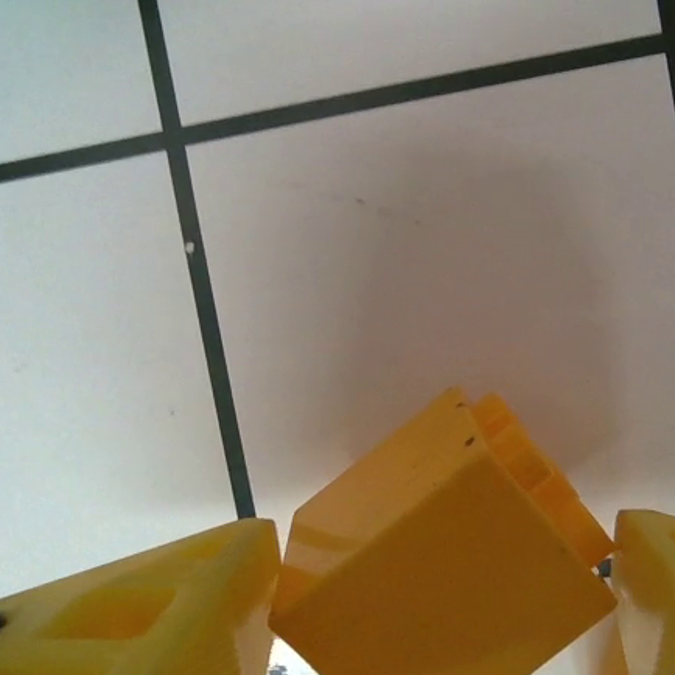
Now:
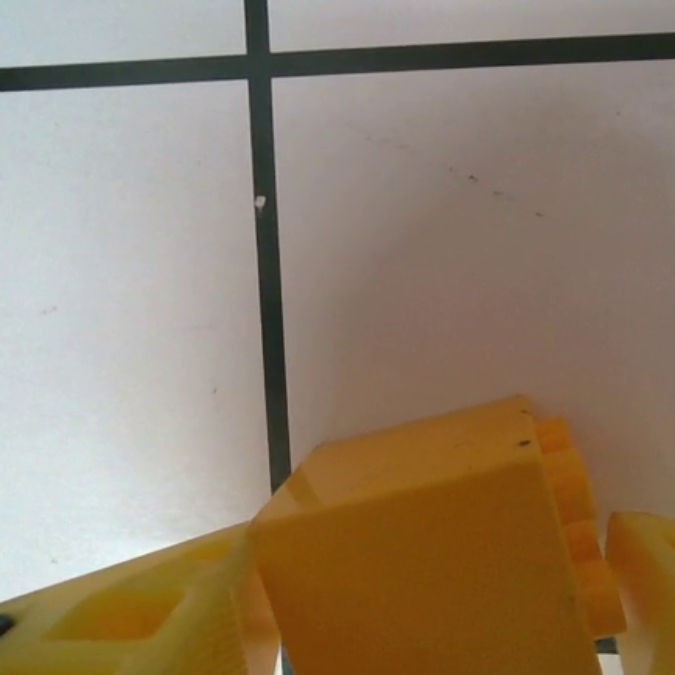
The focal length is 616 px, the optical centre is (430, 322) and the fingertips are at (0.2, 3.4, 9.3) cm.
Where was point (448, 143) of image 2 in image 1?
[340, 178]
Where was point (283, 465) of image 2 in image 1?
[241, 474]
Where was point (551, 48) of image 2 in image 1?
[407, 90]
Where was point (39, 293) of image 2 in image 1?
[11, 353]
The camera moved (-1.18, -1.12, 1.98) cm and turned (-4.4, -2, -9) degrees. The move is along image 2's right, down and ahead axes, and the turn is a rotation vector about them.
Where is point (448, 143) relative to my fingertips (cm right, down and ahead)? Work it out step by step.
In image 1: (340, 178)
Lens distortion: small
Corrected for the turn = (340, 178) rotated by (4.4, 2, 9) degrees = (388, 117)
Disparity in x = 388 - 448 = -60 px
Pixels from centre = 388 - 430 = -42 px
Depth = (focal length * move right - pixels from centre * move ahead) / disparity = (616 * (-1.18) - (-42) * 1.98) / (-60) = (-726.88 - (-83.16)) / (-60) = -643.72 / (-60) = 10.7 cm
Right of the camera = (x - centre x) * depth / focal length = (448 - 430) * 10.7 / 616 = 0.3 cm
Down from the camera = (y - centre y) * depth / focal length = (143 - 322) * 10.7 / 616 = -3.1 cm
From the fingertips = (right, down, depth) - fingertips = (0.3, -3.1, 10.7) - (0.2, 3.4, 9.3) = (0.1, -6.5, 1.4) cm
Is that point where the fingertips would close? no
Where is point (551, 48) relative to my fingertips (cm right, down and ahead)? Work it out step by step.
In image 1: (407, 90)
Lens distortion: small
Corrected for the turn = (407, 90) rotated by (4.4, 2, 9) degrees = (470, 35)
Disparity in x = 470 - 551 = -81 px
Pixels from centre = 470 - 430 = 40 px
Depth = (focal length * move right - pixels from centre * move ahead) / disparity = (616 * (-1.18) - 40 * 1.98) / (-81) = (-726.88 - 79.2) / (-81) = -806.08 / (-81) = 10.0 cm
Right of the camera = (x - centre x) * depth / focal length = (551 - 430) * 10.0 / 616 = 2.0 cm
Down from the camera = (y - centre y) * depth / focal length = (48 - 322) * 10.0 / 616 = -4.4 cm
From the fingertips = (right, down, depth) - fingertips = (2.0, -4.4, 10.0) - (0.2, 3.4, 9.3) = (1.8, -7.8, 0.7) cm
Is that point where the fingertips would close? no
